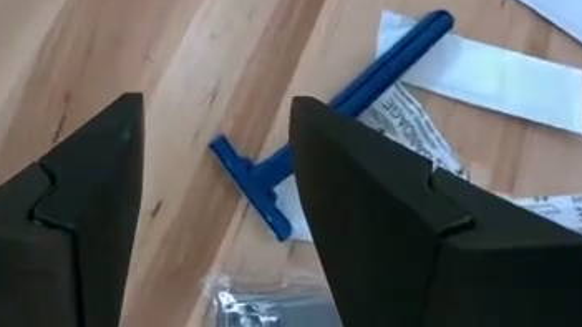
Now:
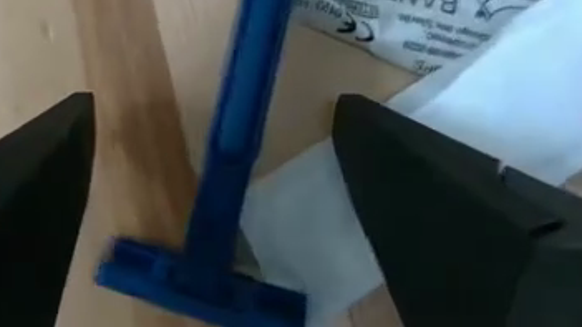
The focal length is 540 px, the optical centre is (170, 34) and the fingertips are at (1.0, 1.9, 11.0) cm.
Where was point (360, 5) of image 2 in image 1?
[391, 127]
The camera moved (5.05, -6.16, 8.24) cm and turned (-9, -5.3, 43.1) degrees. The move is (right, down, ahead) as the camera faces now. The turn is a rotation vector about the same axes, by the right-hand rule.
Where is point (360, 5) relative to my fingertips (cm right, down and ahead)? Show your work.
Same point in image 1: (391, 127)
Lens distortion: small
With the camera's turn undone = (391, 127) rotated by (9, 5.3, -43.1) degrees = (423, -152)
Disparity in y = -152 − 5 = -157 px
Pixels from centre = -152 − 34 = -186 px
Depth = (focal length × move down − pixels from centre × move ahead) / disparity = (540 × (-6.16) − (-186) × 8.24) / (-157) = (-3326.4 − (-1532.64)) / (-157) = -1793.76 / (-157) = 11.4 cm
Right of the camera = (x − centre x) × depth / focal length = (360 − 170) × 11.4 / 540 = 4.0 cm
Down from the camera = (y − centre y) × depth / focal length = (5 − 34) × 11.4 / 540 = -0.6 cm
Offset = (right, down, depth) − fingertips = (4.0, -0.6, 11.4) − (1.0, 1.9, 11.0) = (3.0, -2.5, 0.4) cm
Is that point where the fingertips would close? no
